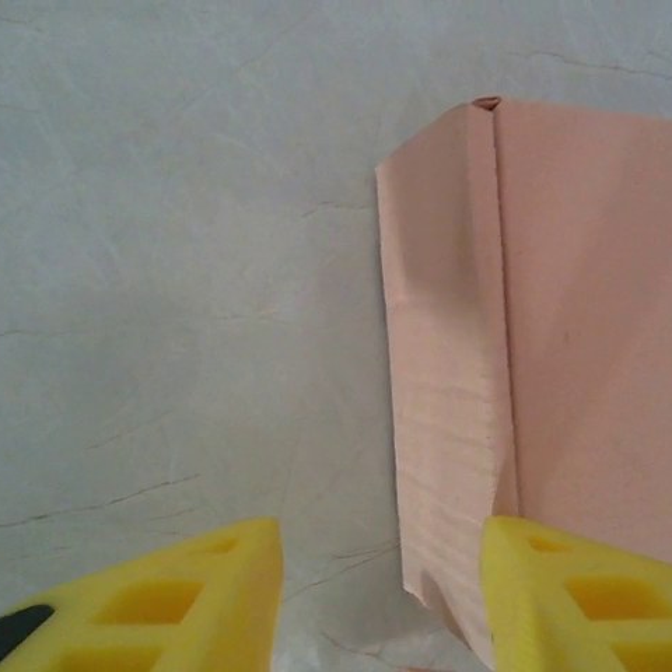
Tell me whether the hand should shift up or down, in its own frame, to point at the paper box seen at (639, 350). up
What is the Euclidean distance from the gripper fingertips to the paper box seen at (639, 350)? 61 millimetres
